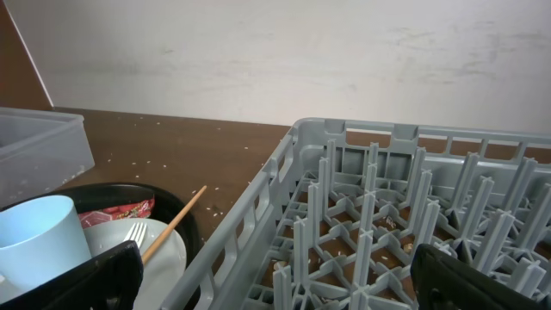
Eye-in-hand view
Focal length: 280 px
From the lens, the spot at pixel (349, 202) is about 15 inches away.
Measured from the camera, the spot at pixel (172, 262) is 12 inches away.
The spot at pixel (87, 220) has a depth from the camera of 15 inches.
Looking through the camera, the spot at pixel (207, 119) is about 29 inches away.
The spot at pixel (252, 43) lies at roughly 24 inches from the camera.
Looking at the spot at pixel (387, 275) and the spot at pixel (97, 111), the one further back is the spot at pixel (97, 111).
